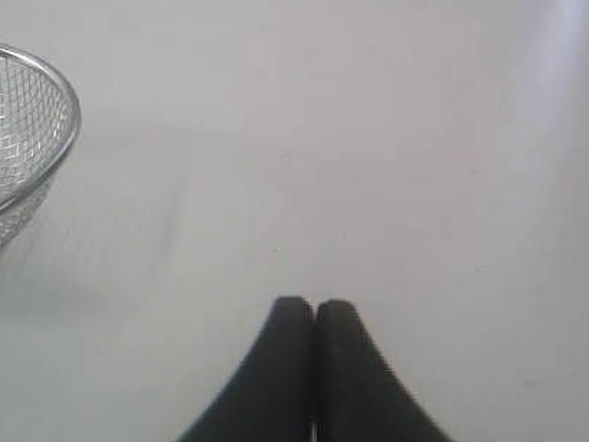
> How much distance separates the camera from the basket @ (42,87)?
14.8 inches.
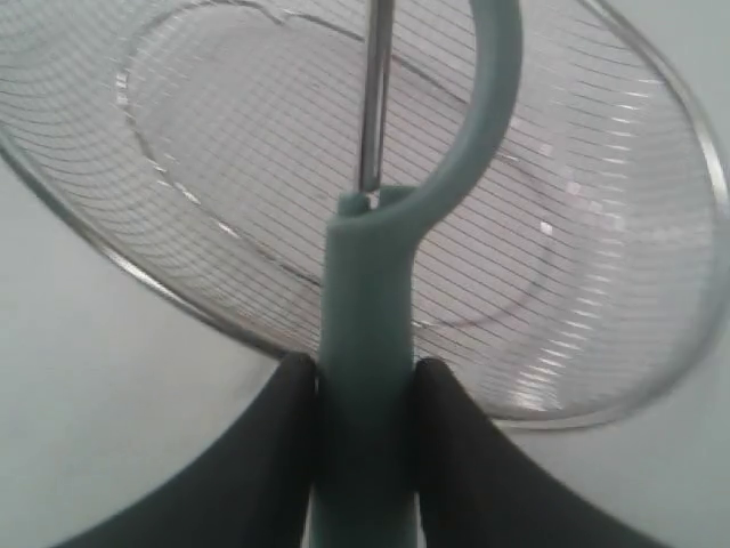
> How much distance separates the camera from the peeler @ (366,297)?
4.1 inches.
